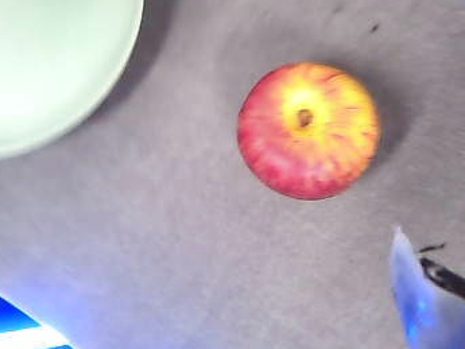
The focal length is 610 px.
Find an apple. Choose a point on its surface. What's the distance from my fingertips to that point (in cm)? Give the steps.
Where the fingertips would meet: at (194, 262), depth ≈ 13.4 cm
Apple: at (309, 120), depth ≈ 30.1 cm
Ahead = object depth - fingertip depth = 30.1 - 13.4 = 16.7 cm
Right of the fingertips ≈ 5.7 cm
Down from the fingertips ≈ -3.8 cm
Total distance = √(ahead² + right² + down²) = √(16.7² + 5.7² + (-3.8)²) = 18.1 cm
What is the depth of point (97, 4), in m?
0.379
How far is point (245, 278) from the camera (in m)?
0.351
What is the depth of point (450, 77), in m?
0.345
